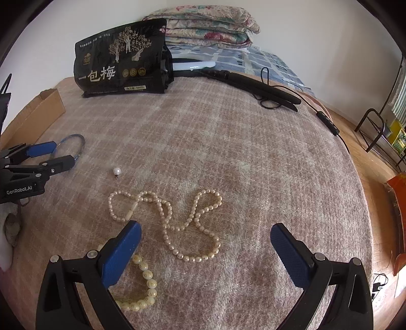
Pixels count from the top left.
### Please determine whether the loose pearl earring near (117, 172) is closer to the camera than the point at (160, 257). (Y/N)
N

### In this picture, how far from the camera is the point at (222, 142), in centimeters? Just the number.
18.3

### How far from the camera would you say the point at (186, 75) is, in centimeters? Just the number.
30.6

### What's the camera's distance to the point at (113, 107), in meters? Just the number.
0.223

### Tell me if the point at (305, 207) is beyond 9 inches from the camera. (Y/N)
N

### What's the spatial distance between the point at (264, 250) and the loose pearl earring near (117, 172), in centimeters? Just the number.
16.0

